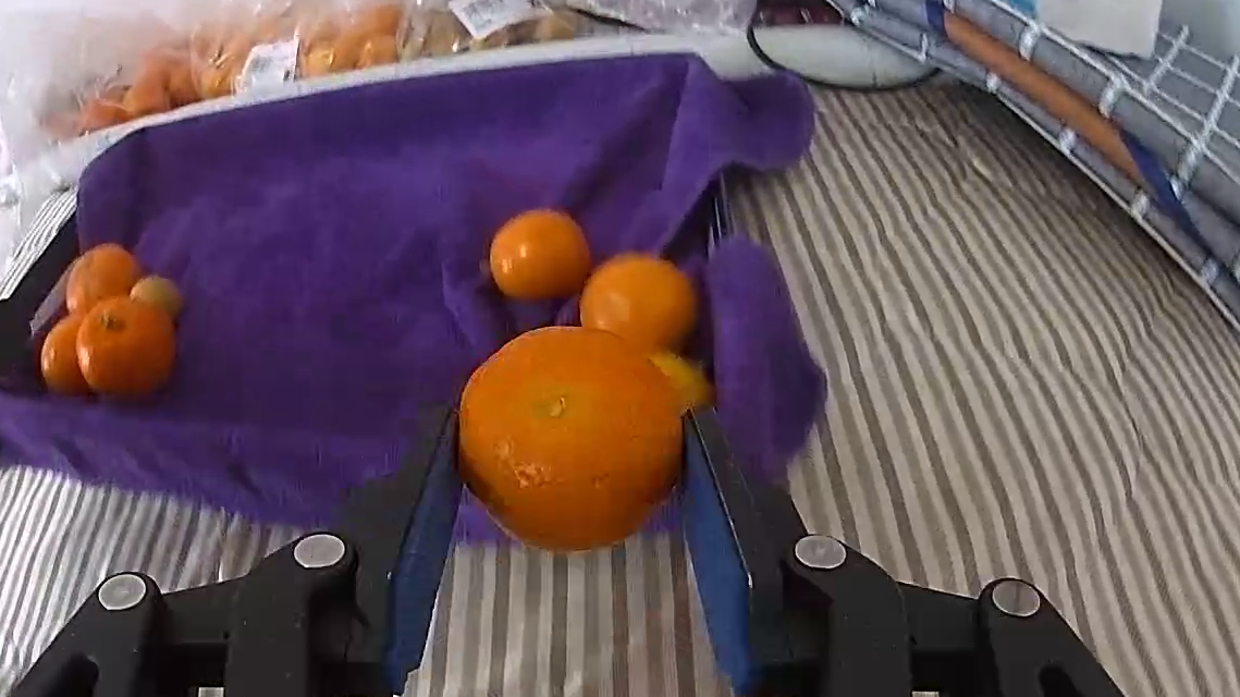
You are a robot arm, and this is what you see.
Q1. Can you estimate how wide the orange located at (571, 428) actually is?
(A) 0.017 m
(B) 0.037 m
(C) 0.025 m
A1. B

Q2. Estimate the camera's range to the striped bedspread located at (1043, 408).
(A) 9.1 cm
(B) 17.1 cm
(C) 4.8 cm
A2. B

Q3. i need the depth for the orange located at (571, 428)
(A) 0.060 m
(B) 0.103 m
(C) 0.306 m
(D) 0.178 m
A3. B

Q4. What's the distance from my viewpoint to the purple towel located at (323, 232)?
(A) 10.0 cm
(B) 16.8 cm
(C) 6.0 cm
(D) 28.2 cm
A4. D

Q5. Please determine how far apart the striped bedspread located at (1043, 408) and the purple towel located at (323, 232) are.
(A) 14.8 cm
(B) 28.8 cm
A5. B

